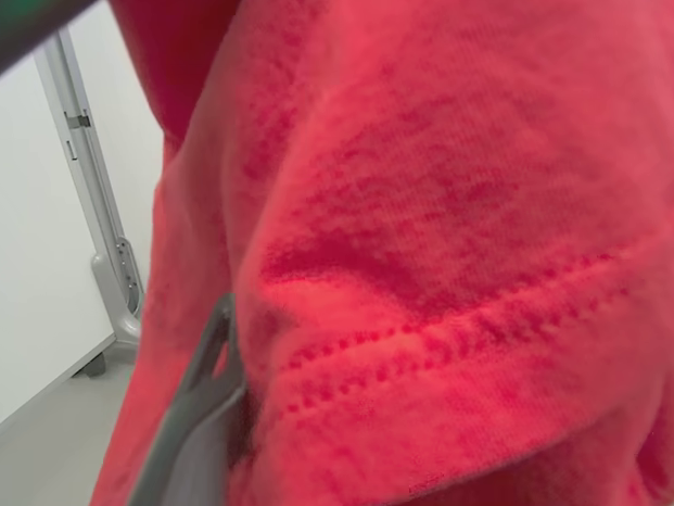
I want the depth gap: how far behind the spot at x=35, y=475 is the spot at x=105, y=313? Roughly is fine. about 19 cm
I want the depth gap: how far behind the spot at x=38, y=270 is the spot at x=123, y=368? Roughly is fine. about 22 cm
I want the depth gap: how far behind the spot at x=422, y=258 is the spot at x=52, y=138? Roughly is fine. about 76 cm
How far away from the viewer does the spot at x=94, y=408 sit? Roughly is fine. about 93 cm
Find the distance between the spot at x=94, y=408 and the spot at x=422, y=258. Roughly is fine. about 101 cm
